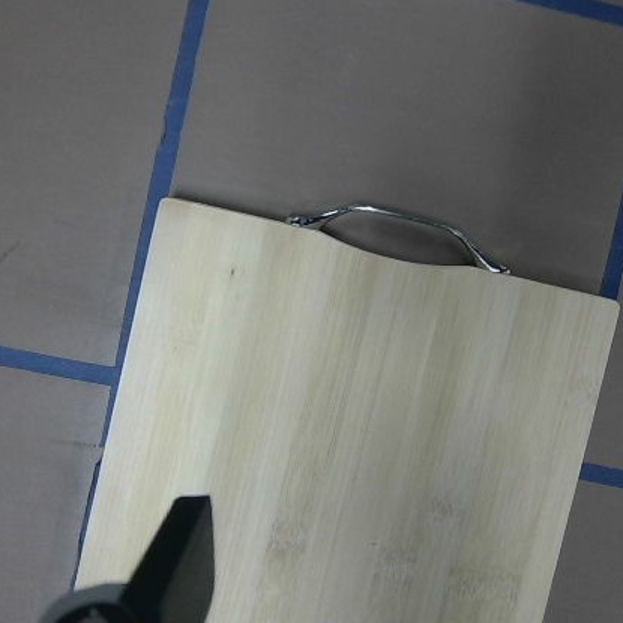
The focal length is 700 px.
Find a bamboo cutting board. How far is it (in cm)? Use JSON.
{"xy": [362, 430], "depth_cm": 35.8}
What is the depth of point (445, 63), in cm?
36.3
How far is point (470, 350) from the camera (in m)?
0.359
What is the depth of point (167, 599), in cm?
11.4
